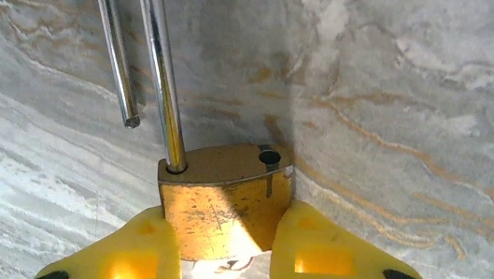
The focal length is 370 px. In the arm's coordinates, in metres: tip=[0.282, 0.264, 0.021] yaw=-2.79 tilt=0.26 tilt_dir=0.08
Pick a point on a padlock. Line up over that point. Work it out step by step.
Padlock: at (221, 197)
Where the gripper would land: (224, 230)
Offset right in the picture ≈ 0.001 m
Offset up in the picture ≈ 0.017 m
Picture right, in the arm's axes = (cos(yaw), sin(yaw)) = (cos(-2.79), sin(-2.79)) = (-0.939, -0.344)
Picture up, in the arm's axes = (-sin(yaw), cos(yaw)) = (0.344, -0.939)
Move = offset right * picture right + offset up * picture up = 0.001 * (-0.939, -0.344) + 0.017 * (0.344, -0.939) = (0.005, -0.016) m
Target = tip + move = (0.282, 0.264) + (0.005, -0.016) = (0.287, 0.248) m
Distance to move = sqrt(0.005^2 + (-0.016)^2) = 0.017 m
Lined up before the move (within 0.02 m)? 0.017 < 0.02, so yes
